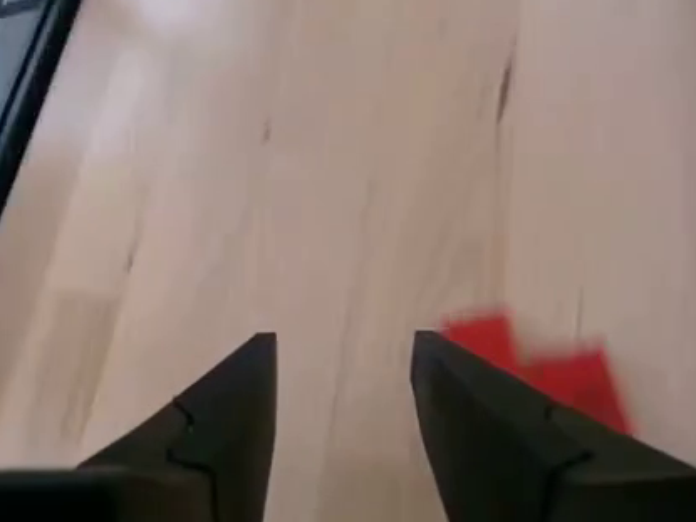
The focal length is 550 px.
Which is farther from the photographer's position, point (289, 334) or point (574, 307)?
point (289, 334)

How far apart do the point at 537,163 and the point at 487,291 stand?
0.044m

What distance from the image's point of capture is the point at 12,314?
0.223m

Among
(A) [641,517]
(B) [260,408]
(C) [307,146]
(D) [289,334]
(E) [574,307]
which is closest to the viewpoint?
(A) [641,517]

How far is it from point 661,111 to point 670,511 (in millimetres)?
152

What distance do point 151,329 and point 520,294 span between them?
0.128 meters

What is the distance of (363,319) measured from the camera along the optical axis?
0.172 metres

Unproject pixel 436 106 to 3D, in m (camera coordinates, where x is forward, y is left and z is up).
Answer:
(0.192, -0.030, 0.053)

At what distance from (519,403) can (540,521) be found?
0.053 feet

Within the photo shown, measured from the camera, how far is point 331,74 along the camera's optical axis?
0.698 feet

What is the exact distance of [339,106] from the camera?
0.206m

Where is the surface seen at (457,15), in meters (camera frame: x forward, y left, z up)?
(0.203, -0.039, 0.090)

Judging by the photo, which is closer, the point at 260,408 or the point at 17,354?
the point at 260,408

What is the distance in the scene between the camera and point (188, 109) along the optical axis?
23.2 centimetres

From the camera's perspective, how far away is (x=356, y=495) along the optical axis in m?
0.154

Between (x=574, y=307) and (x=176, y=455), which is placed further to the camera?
(x=574, y=307)

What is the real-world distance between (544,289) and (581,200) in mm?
29

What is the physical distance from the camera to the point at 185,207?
21.3cm

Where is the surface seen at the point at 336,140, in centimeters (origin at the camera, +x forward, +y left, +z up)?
(20.1, 0.5, 4.4)

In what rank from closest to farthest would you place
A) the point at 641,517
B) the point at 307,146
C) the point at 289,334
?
1. the point at 641,517
2. the point at 289,334
3. the point at 307,146

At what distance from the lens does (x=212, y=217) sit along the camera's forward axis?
20.7 cm

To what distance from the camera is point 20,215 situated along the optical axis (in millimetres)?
246

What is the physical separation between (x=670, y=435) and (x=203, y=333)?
13.9 centimetres
